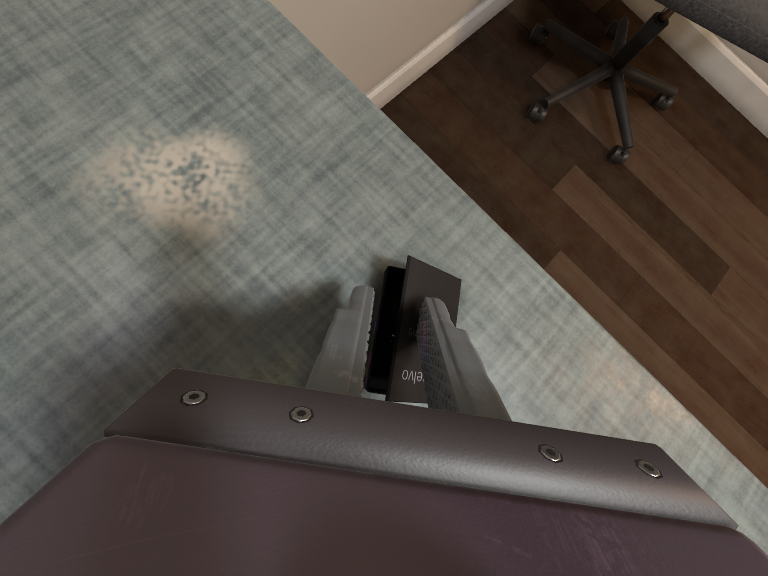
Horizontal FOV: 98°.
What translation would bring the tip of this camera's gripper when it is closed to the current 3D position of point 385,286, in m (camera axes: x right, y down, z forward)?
(-0.005, -0.014, 0.030)

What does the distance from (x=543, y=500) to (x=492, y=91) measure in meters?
1.350

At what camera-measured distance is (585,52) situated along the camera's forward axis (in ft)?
3.674

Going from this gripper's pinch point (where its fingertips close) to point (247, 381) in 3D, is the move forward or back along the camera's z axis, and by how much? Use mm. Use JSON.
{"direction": "back", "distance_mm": 113}

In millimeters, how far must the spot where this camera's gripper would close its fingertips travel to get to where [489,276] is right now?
95

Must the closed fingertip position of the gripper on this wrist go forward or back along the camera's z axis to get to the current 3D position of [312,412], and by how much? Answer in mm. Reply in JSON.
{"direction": "back", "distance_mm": 119}

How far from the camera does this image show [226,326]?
21.3 centimetres

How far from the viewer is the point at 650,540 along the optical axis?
2.05 inches

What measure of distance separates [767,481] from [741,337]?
17.39 inches

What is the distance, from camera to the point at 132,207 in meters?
0.217

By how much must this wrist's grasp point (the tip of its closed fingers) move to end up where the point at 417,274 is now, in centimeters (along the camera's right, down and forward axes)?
(1.3, -2.1, 0.8)

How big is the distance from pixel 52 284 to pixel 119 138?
0.337ft

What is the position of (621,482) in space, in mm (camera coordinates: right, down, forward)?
(45, 37, 64)

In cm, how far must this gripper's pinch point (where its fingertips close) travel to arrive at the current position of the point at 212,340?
11.8

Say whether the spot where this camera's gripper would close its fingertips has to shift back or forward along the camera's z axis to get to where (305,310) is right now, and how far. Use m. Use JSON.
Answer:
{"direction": "forward", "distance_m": 0.036}

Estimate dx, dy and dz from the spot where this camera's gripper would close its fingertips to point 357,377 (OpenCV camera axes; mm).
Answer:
(-14, 13, -85)

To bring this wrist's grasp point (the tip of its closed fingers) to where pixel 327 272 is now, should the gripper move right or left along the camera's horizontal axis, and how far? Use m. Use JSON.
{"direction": "left", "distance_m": 0.045}

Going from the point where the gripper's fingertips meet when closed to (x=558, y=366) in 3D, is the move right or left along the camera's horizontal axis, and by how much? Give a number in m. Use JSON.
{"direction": "right", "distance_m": 0.118}

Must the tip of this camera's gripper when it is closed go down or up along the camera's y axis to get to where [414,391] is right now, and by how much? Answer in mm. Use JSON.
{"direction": "down", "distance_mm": 45}

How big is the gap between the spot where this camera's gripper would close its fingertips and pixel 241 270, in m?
0.109
